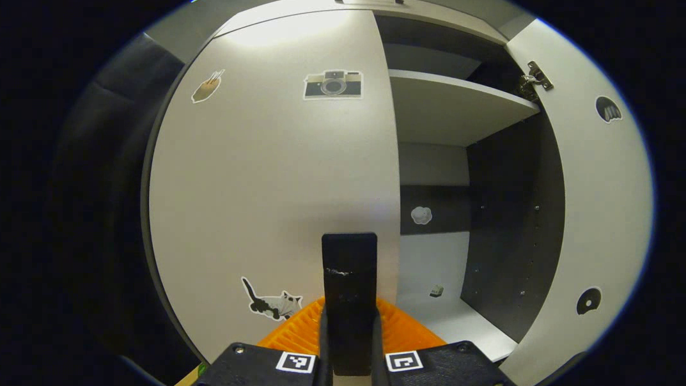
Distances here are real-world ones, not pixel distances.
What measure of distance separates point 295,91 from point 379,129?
0.262 ft

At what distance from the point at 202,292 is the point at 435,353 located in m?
0.20

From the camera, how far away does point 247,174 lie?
145 millimetres

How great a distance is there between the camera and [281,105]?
14.9cm

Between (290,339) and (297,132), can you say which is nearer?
(290,339)

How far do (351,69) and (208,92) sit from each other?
149 millimetres

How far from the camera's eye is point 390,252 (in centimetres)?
13.5

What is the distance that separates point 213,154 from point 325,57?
0.14 m

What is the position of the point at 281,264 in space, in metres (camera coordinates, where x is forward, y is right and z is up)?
(0.139, -0.046, -0.060)

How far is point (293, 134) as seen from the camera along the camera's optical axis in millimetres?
146

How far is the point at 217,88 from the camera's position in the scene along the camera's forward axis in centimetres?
15.6

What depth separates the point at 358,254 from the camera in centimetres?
9.8

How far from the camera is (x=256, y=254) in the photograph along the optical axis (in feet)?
0.46

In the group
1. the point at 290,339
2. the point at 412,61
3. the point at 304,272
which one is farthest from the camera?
the point at 412,61

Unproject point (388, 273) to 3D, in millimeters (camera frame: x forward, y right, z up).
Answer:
(134, 33, -65)

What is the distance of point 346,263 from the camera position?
0.10 m

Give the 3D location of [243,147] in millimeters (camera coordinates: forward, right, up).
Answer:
(147, -80, 43)

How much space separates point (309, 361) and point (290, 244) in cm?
9.8

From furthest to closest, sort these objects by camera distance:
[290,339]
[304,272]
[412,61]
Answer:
[412,61]
[304,272]
[290,339]

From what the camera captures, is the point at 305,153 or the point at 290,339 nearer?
the point at 290,339

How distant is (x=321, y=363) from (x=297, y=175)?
0.13 meters

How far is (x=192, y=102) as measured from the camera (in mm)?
157

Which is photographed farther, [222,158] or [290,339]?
[222,158]
